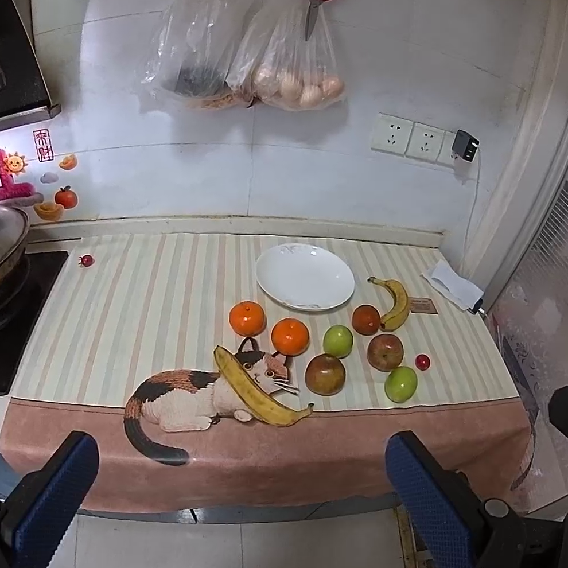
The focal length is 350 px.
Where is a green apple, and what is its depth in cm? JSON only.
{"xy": [338, 338], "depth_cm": 57.5}
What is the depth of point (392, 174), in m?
0.715
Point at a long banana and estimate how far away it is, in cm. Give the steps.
Position in the image: (261, 405)
Edges: (219, 369), (298, 420)
Span in the image = sqrt((298 - 219)**2 + (420 - 369)**2) = 94 px
True span ~ 14.6 cm
Depth = focal length * true span / span in the image = 350 * 14.6 / 94 = 54.4 cm
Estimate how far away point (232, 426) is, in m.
0.513
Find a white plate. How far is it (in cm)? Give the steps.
Position in the image: (303, 276)
Edges: (256, 277), (353, 277)
Span in the image = 353 - 256 = 97 px
True span ~ 20.5 cm
Depth = focal length * true span / span in the image = 350 * 20.5 / 97 = 74.0 cm
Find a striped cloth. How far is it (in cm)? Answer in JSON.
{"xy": [150, 307], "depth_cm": 66.5}
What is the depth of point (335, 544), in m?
1.049
